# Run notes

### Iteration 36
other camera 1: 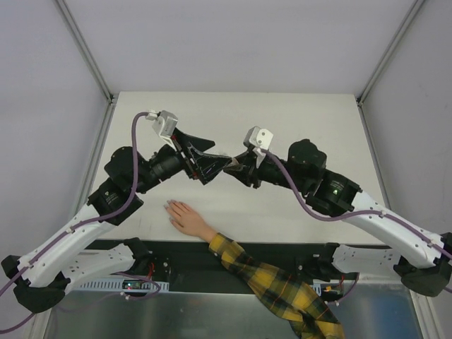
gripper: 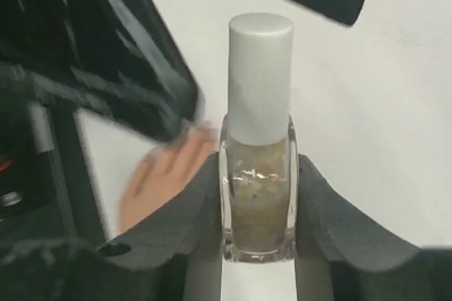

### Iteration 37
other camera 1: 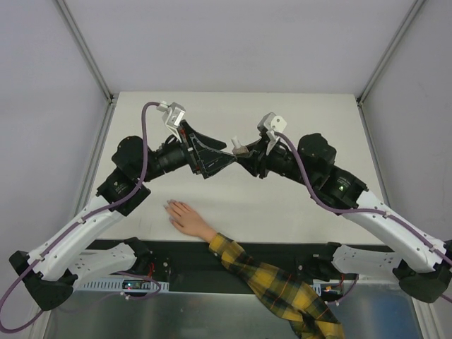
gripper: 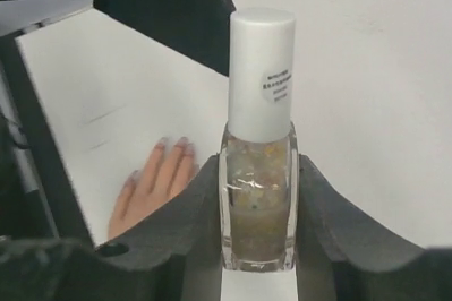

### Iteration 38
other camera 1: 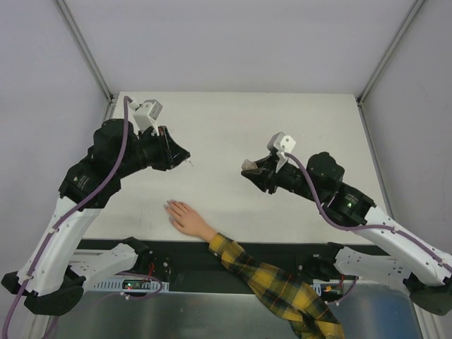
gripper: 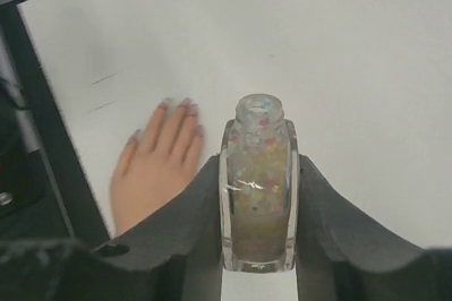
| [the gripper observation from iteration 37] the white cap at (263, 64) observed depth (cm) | 10.7 |
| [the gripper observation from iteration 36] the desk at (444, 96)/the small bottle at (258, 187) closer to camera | small bottle |
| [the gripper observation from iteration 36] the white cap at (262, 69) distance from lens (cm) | 10.5 |
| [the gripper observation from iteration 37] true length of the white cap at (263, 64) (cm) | 3.4 |
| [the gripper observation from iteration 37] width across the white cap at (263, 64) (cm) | 1.6 |
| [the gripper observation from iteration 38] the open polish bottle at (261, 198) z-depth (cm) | 11.2 |
